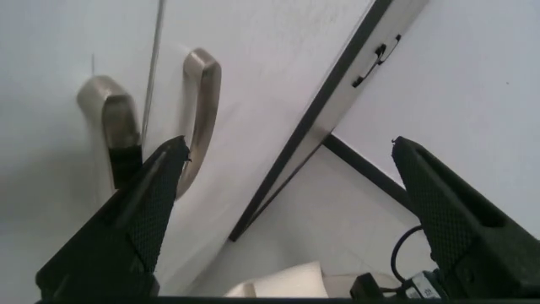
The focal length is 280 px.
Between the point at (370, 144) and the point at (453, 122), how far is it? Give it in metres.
about 0.314 metres
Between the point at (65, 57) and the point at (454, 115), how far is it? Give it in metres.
about 1.216 metres
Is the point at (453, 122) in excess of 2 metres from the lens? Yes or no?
no
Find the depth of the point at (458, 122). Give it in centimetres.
about 102.3 centimetres
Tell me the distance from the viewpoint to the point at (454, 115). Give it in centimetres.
about 102.1 centimetres
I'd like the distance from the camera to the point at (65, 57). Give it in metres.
about 0.088 metres
